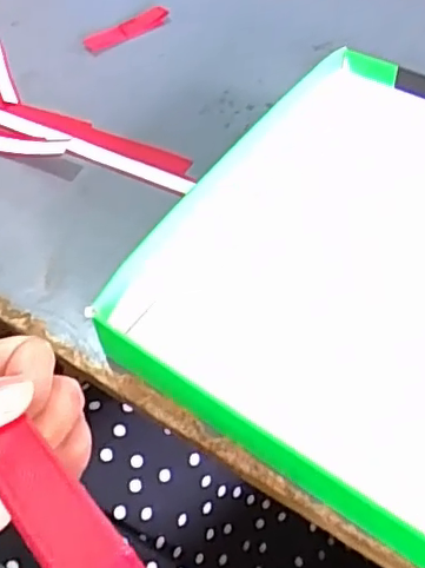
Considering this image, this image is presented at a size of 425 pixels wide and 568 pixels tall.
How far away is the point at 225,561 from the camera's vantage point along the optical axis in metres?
0.547

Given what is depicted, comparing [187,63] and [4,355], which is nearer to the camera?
[4,355]

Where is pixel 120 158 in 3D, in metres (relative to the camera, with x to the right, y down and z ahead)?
(-0.060, -0.082, 0.437)

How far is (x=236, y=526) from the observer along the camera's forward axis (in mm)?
549

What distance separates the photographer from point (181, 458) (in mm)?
491

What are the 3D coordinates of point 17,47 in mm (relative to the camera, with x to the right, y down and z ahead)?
(-155, -187, 522)

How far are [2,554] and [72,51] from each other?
35.0 centimetres

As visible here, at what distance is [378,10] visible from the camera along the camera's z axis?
53.0 cm

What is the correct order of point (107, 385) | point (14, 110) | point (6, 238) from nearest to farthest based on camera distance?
point (107, 385) → point (6, 238) → point (14, 110)

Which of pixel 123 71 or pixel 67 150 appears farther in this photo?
pixel 123 71

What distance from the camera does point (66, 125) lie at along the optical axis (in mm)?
457

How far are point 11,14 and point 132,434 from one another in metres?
0.347

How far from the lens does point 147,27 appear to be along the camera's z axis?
528mm

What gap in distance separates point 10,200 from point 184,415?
186 mm

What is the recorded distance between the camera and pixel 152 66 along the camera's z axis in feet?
1.676

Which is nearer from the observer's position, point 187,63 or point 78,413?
point 78,413

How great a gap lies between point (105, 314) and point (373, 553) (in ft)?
0.520

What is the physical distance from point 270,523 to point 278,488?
0.283 meters

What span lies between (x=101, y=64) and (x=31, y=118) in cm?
7.9

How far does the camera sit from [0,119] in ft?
1.534

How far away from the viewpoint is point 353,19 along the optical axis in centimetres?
53.0

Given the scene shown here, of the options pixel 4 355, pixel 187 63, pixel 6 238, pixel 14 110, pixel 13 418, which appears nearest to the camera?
pixel 13 418

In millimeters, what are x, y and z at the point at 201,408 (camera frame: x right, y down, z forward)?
(-5, 56, 314)
